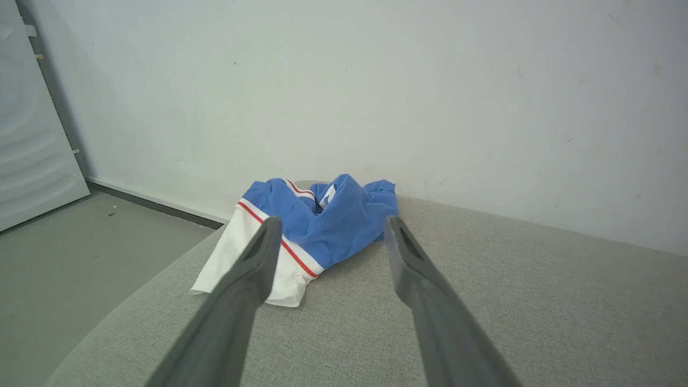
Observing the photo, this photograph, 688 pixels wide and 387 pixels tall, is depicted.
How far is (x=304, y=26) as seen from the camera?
55.8cm

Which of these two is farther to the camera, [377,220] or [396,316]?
[377,220]

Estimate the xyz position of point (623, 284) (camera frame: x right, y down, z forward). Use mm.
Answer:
(331, 93, 293)

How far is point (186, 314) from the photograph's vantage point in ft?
0.859

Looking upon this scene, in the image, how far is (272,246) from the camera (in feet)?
0.298

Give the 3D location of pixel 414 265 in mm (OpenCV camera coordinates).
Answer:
(22, 18, 81)

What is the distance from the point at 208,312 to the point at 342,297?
0.225 meters

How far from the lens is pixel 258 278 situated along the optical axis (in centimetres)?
8.0

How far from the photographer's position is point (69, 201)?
3.493ft

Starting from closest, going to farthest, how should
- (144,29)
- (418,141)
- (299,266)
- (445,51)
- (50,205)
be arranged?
(299,266) → (445,51) → (418,141) → (144,29) → (50,205)

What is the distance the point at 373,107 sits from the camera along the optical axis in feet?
1.930

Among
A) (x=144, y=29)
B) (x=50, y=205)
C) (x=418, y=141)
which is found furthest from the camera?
(x=50, y=205)

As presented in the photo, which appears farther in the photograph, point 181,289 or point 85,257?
point 85,257

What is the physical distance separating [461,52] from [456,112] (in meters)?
0.109

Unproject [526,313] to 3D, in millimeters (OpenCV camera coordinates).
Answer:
(181, 107, 255)

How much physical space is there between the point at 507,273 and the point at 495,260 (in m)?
0.024

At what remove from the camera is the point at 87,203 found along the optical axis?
1.129m

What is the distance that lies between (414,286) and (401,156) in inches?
22.44

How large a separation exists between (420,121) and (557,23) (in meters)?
0.270

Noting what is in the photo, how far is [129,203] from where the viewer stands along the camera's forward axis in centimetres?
115.6

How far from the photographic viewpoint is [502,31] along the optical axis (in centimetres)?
44.1

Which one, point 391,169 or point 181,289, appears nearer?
point 181,289

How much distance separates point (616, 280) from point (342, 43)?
1.961 feet
